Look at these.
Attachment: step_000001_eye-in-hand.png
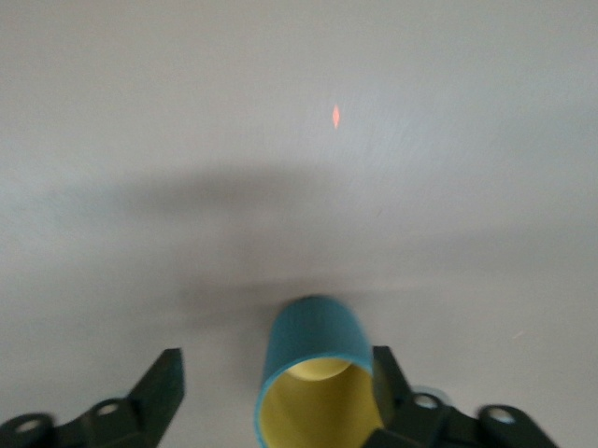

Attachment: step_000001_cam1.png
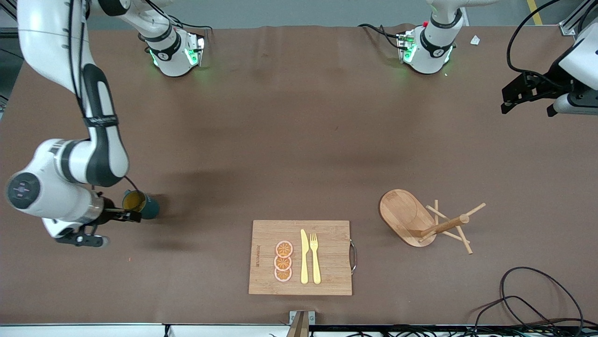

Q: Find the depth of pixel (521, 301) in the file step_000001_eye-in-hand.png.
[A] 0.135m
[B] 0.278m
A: [B]
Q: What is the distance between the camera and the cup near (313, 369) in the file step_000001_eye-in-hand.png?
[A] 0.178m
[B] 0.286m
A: [B]
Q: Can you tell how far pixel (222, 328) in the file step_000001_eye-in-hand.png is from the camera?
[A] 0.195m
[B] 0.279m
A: [B]
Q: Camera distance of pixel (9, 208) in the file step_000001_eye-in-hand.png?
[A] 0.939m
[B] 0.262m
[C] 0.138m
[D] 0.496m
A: [B]
